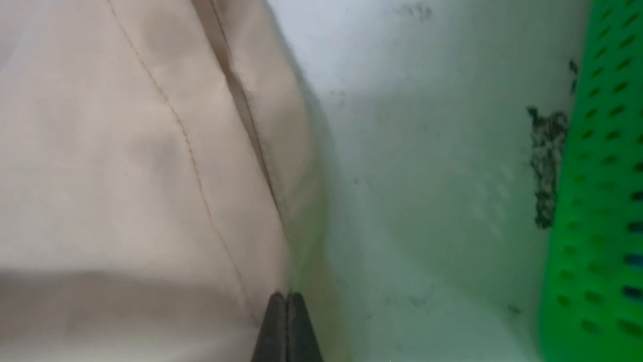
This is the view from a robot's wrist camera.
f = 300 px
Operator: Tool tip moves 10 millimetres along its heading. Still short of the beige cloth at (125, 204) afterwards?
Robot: yes
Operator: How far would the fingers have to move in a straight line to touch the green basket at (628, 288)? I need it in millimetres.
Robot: Close to 96 millimetres.
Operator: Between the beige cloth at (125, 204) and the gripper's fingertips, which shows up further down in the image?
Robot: In the image, the gripper's fingertips appear further down.
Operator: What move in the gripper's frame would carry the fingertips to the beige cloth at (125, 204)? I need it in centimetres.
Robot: Shift 5.4 centimetres to the left, 2.2 centimetres up and 2.1 centimetres forward.
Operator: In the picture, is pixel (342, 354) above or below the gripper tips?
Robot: In the picture, pixel (342, 354) is below the gripper tips.
